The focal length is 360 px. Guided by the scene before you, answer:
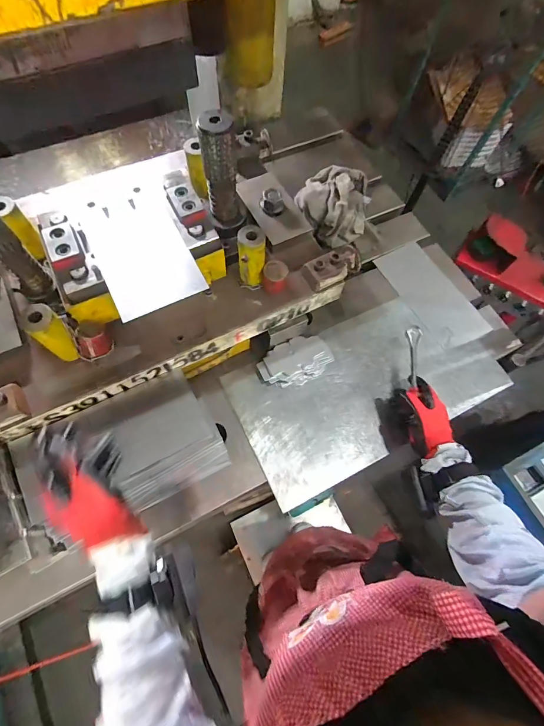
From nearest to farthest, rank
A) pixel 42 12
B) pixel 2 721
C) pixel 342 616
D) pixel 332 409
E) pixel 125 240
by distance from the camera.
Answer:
pixel 42 12, pixel 342 616, pixel 125 240, pixel 332 409, pixel 2 721

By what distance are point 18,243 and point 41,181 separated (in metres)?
0.860

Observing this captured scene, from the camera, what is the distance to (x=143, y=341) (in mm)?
546

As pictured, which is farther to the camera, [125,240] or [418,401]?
[418,401]

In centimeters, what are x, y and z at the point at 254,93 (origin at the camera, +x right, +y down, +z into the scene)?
(-4.3, -67.0, 88.7)

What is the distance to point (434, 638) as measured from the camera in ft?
0.775

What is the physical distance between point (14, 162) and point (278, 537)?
1.551 metres

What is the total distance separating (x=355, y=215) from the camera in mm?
786

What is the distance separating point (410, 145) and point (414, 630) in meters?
2.549

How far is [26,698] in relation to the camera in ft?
3.862

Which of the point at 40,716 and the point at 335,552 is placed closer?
the point at 335,552

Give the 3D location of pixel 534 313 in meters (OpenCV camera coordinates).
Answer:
(0.879, -0.167, 1.192)

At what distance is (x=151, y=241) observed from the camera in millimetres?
516

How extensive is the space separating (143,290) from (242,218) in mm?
216

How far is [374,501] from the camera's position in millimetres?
1474

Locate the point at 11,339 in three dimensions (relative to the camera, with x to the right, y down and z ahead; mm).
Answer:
(-378, -35, 516)

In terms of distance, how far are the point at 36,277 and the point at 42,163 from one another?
898 millimetres

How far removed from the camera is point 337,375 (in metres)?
0.669

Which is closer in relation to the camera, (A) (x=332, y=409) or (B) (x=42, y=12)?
(B) (x=42, y=12)

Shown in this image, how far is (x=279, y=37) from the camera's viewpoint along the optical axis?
80.1cm

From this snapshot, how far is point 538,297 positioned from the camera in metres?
1.148

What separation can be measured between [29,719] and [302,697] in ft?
5.055

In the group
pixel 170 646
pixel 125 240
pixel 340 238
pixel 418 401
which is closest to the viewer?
pixel 170 646
